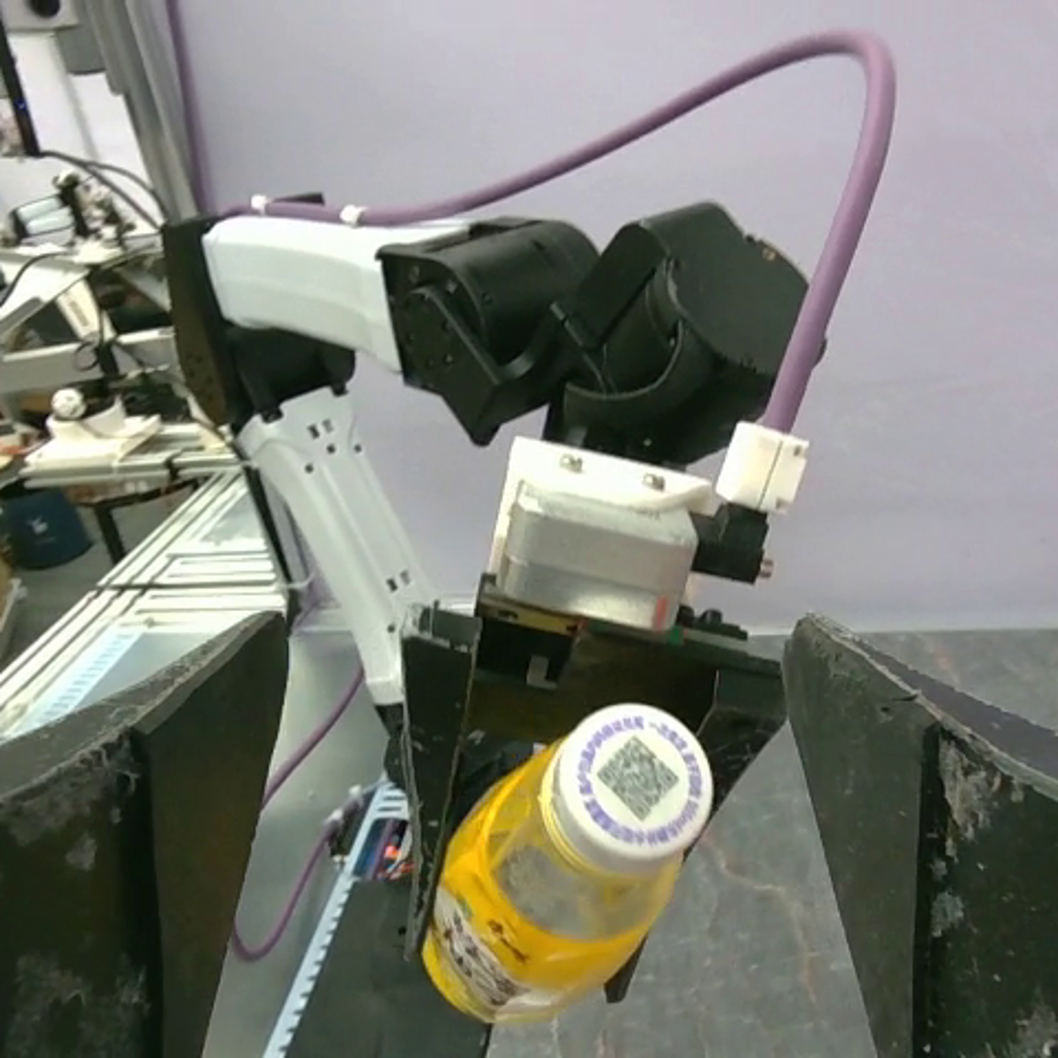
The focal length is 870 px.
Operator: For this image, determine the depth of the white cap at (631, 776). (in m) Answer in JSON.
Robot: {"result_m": 0.160}
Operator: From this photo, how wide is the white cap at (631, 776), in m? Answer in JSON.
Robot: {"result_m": 0.031}
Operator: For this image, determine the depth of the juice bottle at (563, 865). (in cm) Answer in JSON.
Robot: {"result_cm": 16.8}
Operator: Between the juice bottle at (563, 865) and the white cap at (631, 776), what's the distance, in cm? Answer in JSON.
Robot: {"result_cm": 2.4}
